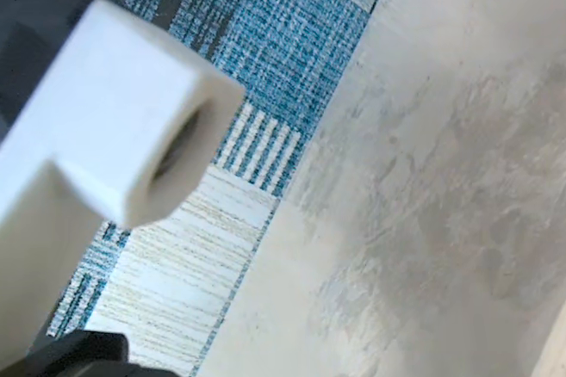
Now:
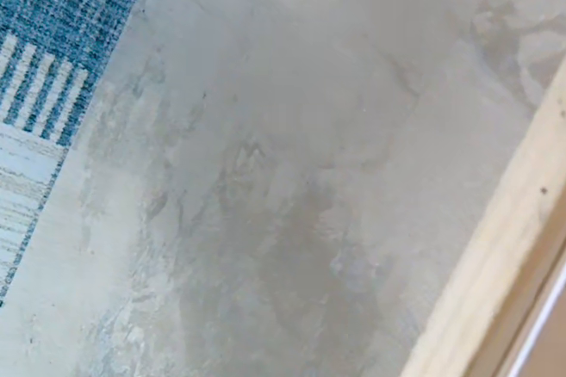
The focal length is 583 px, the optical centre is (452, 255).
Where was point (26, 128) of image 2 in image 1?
[250, 180]
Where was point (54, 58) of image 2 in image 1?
[277, 123]
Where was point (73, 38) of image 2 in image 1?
[292, 106]
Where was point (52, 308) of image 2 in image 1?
[278, 295]
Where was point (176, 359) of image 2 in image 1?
[418, 257]
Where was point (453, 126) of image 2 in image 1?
out of view
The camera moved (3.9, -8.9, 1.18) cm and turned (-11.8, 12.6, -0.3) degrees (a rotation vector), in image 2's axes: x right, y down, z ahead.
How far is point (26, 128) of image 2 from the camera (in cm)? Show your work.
In image 1: (250, 180)
Lens distortion: small, but non-square pixels can throw off triangulation
Depth by eye ≈ 51.4 cm
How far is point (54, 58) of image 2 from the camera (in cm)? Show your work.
In image 1: (277, 123)
Lens distortion: small, but non-square pixels can throw off triangulation
Depth by eye ≈ 50.8 cm
